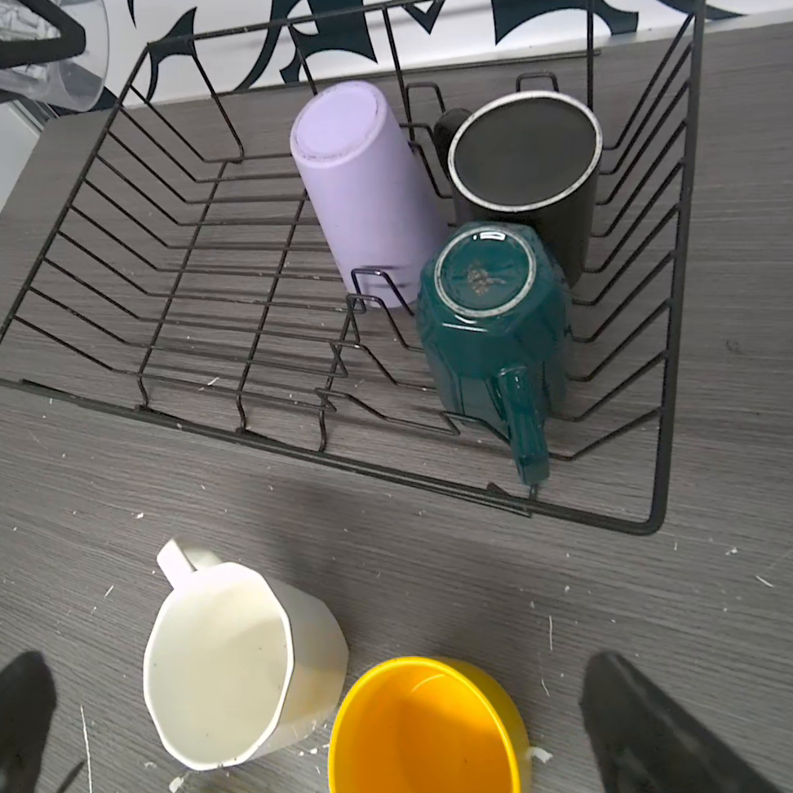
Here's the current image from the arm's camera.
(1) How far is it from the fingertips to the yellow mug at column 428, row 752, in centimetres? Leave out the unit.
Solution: 26.9
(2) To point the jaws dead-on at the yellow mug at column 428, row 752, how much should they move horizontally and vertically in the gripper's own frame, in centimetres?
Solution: right by 5.7, then down by 23.3
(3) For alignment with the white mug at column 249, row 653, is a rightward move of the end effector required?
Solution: nope
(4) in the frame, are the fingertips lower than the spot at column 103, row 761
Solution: nope
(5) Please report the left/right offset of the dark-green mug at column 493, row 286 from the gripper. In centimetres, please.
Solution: right by 7.6
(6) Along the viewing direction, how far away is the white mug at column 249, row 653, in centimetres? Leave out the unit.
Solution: 34.2
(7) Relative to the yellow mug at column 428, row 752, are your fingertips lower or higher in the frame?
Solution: higher
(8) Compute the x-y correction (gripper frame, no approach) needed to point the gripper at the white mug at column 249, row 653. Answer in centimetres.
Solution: left by 5.0, then down by 21.6
